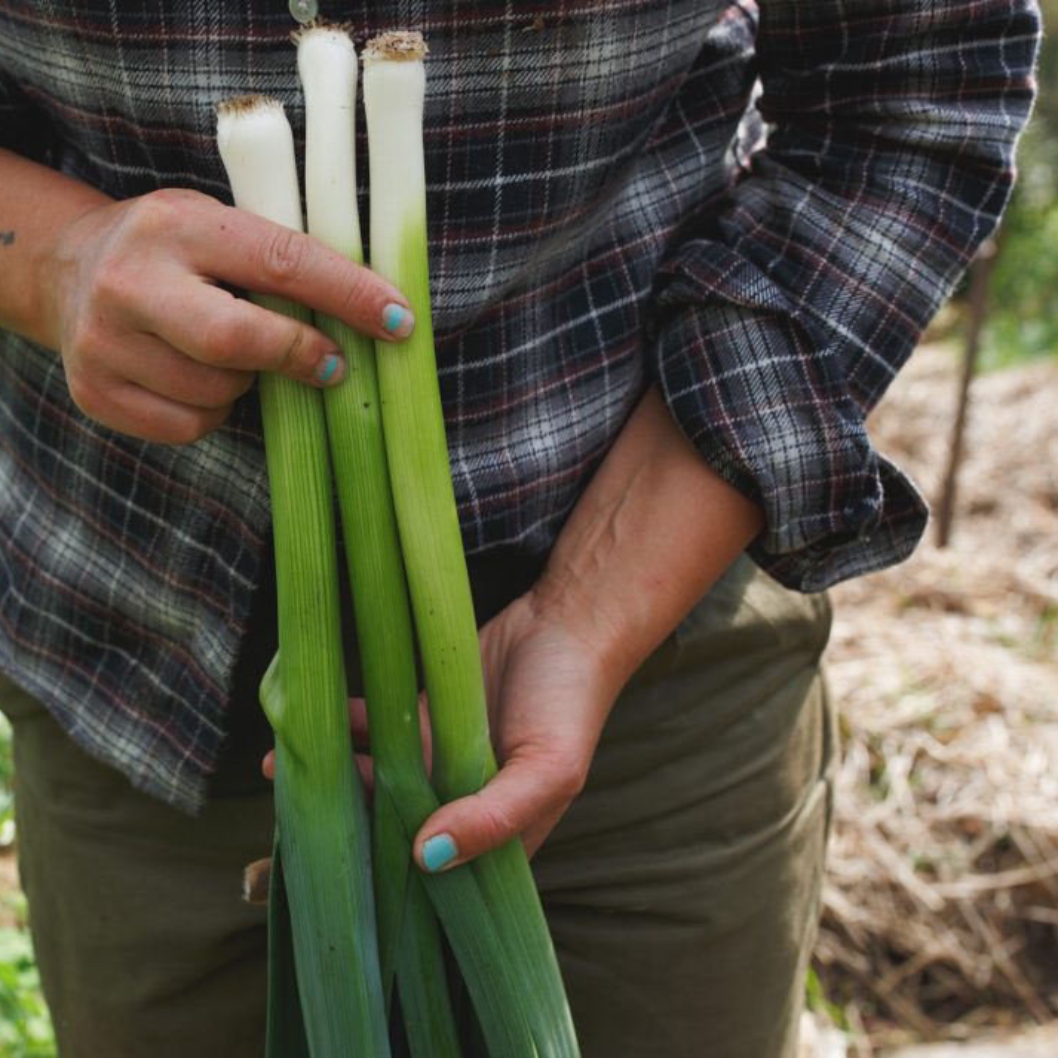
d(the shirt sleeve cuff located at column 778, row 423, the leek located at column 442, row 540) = 19 cm.
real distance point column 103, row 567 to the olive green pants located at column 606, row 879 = 28 cm.
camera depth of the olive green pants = 106 cm.
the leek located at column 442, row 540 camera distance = 90 cm.
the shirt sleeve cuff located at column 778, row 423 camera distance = 100 cm.
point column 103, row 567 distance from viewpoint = 105 cm.
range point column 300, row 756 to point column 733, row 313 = 30 cm.
